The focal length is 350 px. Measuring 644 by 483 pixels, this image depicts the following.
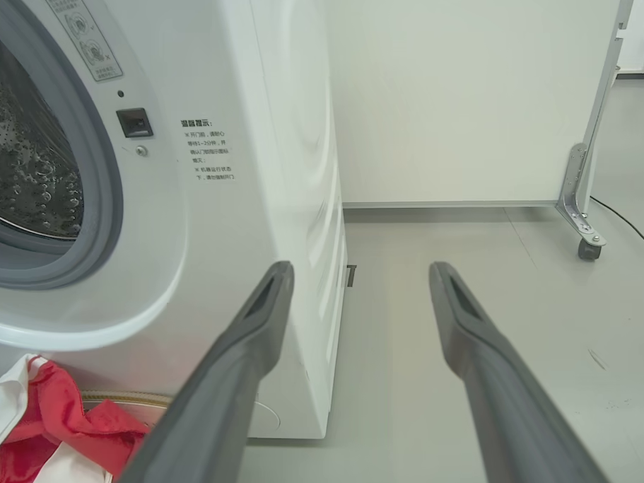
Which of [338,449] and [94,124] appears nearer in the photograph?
[94,124]

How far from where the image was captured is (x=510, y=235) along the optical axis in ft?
2.952

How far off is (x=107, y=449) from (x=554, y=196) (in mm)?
1050

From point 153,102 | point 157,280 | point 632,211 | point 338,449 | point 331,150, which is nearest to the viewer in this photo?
point 153,102

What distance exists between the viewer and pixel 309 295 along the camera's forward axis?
42.4cm

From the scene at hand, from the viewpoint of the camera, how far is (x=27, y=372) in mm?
404

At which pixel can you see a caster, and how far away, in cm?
(588, 252), 75.5 cm

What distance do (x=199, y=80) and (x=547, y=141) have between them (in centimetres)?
85.5

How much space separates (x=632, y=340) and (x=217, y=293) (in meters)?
0.716

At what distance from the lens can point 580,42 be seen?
2.284ft

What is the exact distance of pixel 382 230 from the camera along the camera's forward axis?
101.0cm

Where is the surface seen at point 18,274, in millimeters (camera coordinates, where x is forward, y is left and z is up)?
(373, 321, -34)

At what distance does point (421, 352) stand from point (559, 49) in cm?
69.8

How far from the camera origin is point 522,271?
0.769 metres

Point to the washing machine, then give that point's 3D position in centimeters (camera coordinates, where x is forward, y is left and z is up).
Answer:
[235, 199], at (28.0, 6.8, 3.3)

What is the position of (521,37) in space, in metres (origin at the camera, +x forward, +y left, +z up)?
(0.712, -0.417, 0.428)

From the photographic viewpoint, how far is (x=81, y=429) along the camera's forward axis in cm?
36.6

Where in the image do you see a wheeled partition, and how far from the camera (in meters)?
(461, 92), 0.783 meters

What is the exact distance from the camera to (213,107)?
246 millimetres

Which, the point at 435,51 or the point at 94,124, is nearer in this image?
the point at 94,124
